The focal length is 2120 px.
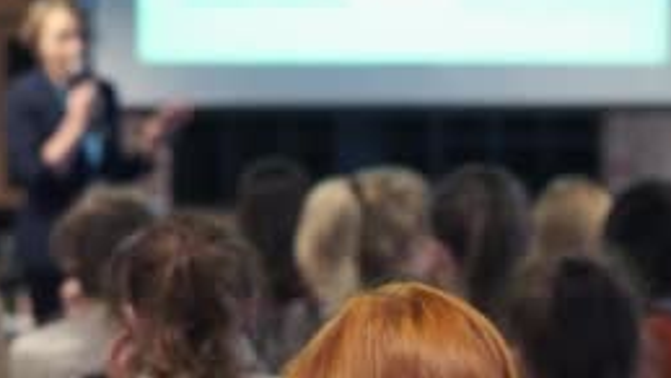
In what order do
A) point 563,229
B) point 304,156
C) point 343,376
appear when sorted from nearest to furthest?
point 343,376 → point 563,229 → point 304,156

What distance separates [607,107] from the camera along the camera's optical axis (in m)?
7.15

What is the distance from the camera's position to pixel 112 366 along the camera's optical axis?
328 centimetres

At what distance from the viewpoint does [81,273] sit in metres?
4.39

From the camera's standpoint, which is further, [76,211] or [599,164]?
[599,164]

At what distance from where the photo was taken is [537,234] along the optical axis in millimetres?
5502

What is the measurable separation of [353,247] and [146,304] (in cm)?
207

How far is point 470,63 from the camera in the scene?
707 centimetres

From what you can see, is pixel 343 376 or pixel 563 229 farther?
pixel 563 229

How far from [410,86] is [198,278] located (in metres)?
4.00

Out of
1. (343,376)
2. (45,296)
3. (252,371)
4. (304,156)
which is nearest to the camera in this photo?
(343,376)

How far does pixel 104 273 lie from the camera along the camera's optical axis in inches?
160

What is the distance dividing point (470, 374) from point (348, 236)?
3.42 meters

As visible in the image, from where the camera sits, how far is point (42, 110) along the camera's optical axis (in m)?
6.67

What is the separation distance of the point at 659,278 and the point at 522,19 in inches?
111

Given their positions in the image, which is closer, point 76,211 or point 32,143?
point 76,211

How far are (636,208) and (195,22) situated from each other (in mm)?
2815

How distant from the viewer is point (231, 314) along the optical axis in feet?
10.3

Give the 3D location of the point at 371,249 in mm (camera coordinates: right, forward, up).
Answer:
(88, 5153, -148)

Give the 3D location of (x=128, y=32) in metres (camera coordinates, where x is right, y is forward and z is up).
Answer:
(-0.68, 6.96, 0.51)

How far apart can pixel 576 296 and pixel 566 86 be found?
395 centimetres

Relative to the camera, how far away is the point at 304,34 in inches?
274

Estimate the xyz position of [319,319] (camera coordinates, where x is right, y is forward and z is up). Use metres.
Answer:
(-0.04, 4.84, -0.30)
